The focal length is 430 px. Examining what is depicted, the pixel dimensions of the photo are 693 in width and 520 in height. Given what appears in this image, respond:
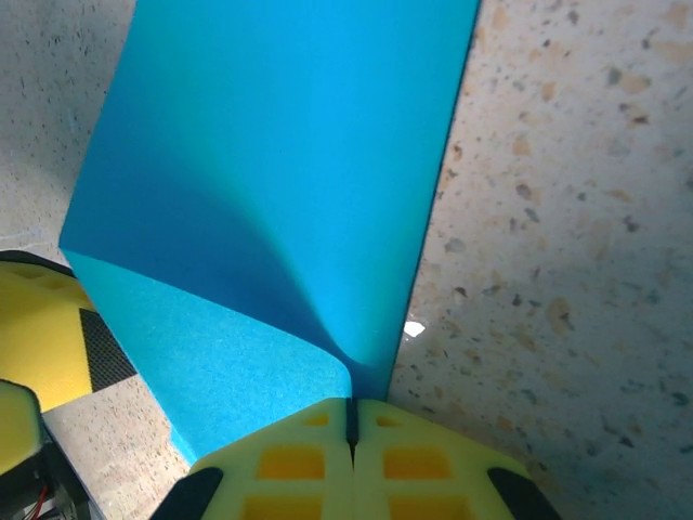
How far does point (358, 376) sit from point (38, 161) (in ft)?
0.763

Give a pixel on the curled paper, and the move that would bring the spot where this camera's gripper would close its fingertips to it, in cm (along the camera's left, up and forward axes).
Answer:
[272, 164], offset (1.8, 5.7, 0.0)

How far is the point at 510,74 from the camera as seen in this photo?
61 millimetres

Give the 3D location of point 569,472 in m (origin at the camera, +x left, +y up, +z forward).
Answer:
(-0.036, -0.034, 0.069)

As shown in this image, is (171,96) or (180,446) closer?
(171,96)

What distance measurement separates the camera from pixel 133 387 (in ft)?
0.671

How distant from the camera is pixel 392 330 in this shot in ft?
0.283

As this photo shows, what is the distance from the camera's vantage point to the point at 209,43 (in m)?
0.096

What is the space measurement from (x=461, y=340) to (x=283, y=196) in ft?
0.158

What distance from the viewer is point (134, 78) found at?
112 mm

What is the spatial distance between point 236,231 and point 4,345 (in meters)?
0.098

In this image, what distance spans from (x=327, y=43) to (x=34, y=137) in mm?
219

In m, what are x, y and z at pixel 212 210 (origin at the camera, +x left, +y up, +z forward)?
(0.034, 0.013, 0.106)

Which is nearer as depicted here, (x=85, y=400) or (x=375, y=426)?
(x=375, y=426)

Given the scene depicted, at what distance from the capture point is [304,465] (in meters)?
0.068

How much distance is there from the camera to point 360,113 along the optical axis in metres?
0.078

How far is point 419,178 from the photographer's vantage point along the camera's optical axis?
75 millimetres

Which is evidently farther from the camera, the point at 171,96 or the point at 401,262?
the point at 171,96
